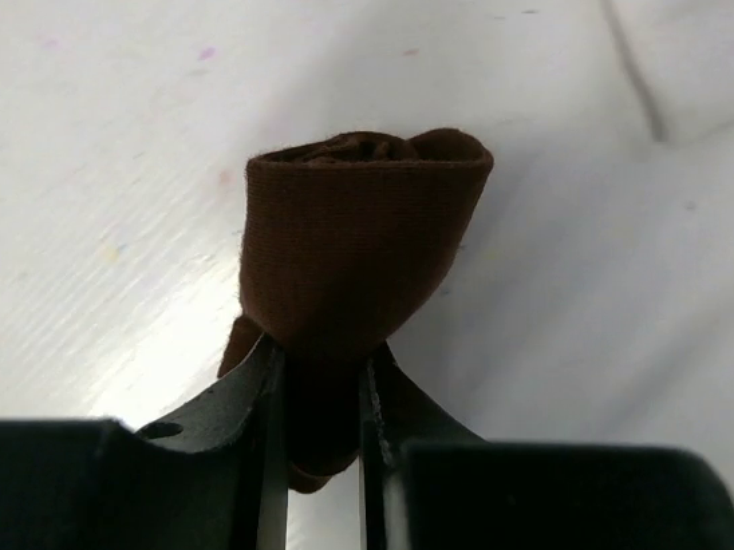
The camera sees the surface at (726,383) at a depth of 7 inches.
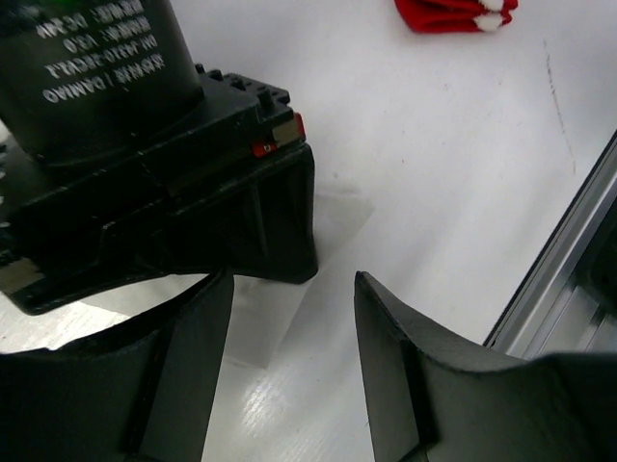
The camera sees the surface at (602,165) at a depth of 11 inches.
